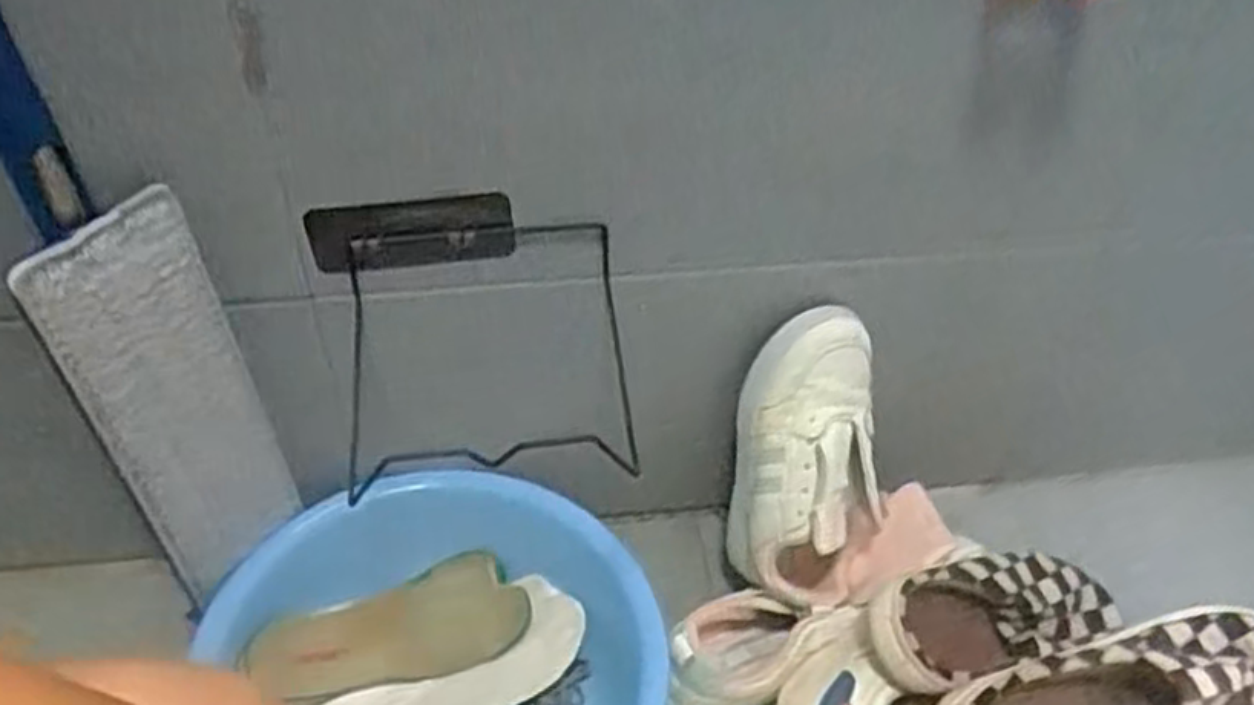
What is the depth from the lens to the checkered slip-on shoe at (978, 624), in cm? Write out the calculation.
Edge pixels: (878, 666), (1099, 581)
Real size parallel to the image plane ~ 18.4 cm
Size in the image = sqrt((1099 - 878)**2 + (666 - 581)**2) = 237 px
Focal length ~ 1060 px
Depth = focal length * real size / size in the image = 1060 * 18.4 / 237 = 82.3 cm
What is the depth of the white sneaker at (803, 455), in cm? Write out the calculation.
Edge pixels: (805, 309), (805, 606)
Real size parallel to the image plane ~ 22.9 cm
Size in the image = 606 - 309 = 297 px
Depth = focal length * real size / size in the image = 1060 * 22.9 / 297 = 81.7 cm
